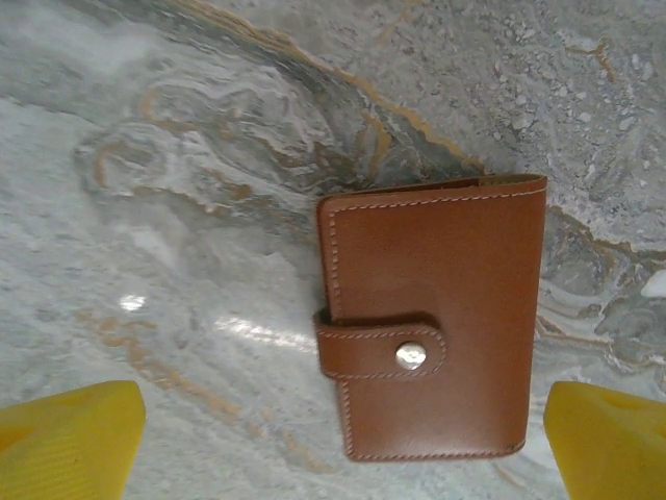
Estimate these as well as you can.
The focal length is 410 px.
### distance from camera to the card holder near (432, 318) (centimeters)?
13.5

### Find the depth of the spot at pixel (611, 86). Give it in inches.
5.4

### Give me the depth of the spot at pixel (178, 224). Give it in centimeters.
14.0

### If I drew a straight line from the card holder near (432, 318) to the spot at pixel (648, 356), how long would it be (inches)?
4.6

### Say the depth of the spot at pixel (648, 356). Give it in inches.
7.0

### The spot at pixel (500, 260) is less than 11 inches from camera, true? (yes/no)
yes

